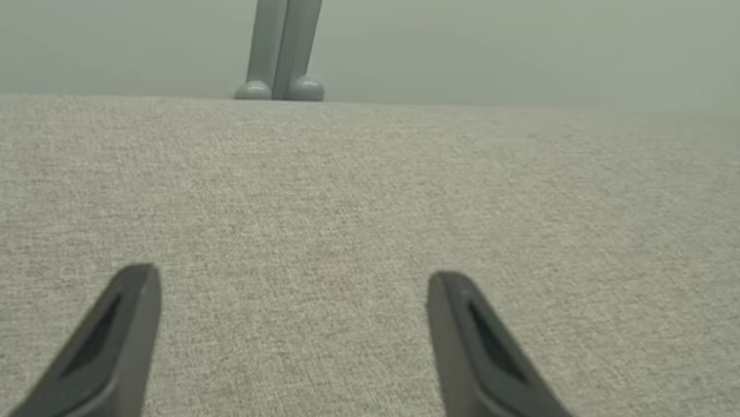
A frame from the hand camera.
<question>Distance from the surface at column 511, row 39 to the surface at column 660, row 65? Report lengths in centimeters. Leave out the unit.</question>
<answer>20.1</answer>
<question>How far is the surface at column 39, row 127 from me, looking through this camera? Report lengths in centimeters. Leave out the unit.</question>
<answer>26.9</answer>
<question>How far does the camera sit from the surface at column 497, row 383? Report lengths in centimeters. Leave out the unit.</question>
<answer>8.8</answer>
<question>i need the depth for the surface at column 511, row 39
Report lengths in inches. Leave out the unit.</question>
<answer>29.0</answer>
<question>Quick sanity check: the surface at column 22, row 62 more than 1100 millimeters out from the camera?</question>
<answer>No.</answer>
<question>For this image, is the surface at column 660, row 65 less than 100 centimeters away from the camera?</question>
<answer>Yes.</answer>
